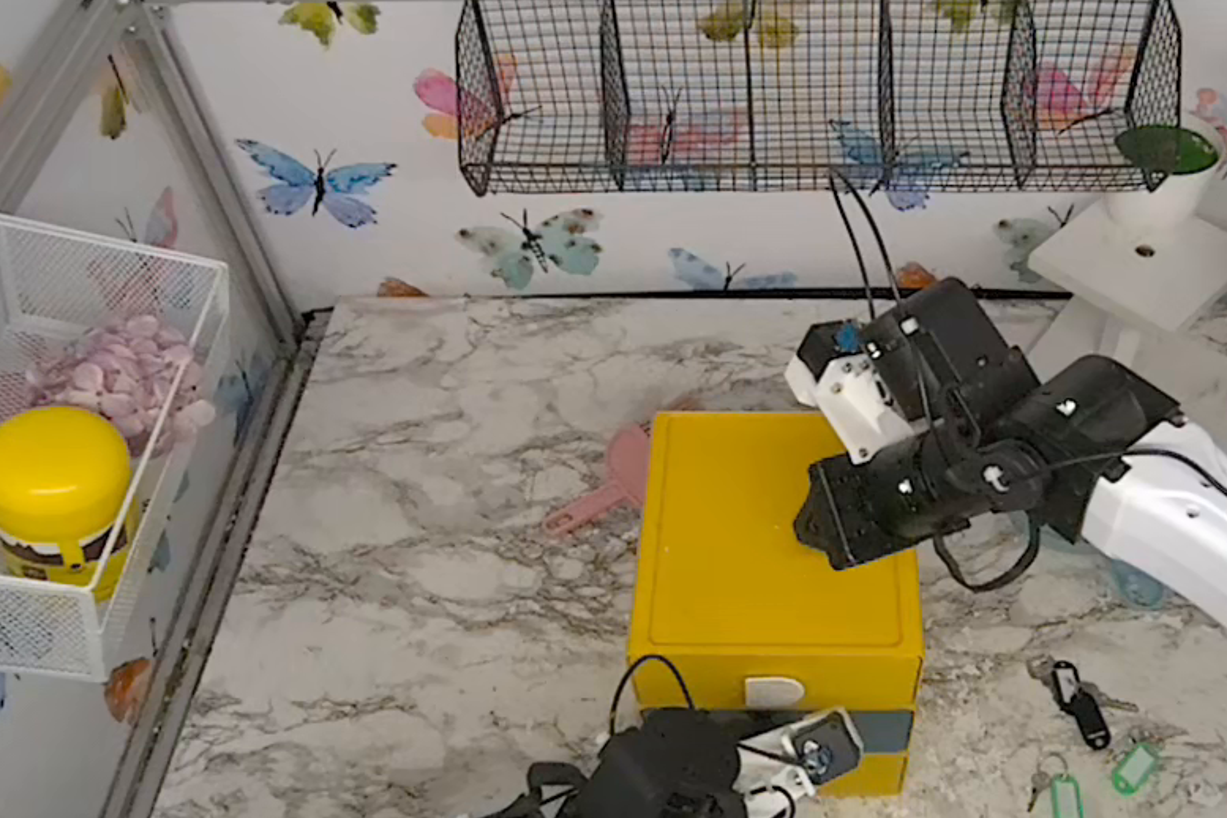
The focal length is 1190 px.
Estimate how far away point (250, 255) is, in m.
1.17
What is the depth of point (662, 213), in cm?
121.0
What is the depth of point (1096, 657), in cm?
99.1
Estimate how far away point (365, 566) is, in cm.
105.0
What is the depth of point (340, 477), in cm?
111.3
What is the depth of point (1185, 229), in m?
1.07
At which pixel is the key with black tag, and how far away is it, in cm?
(1088, 708), 96.0 cm
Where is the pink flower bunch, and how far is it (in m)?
(139, 373), 0.704 m
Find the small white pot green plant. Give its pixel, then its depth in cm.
(1164, 165), 103.6 cm
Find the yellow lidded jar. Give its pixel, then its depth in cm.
(57, 485), 64.2 cm
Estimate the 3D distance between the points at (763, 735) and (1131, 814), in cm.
35.6
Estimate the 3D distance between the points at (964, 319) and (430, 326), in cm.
77.1
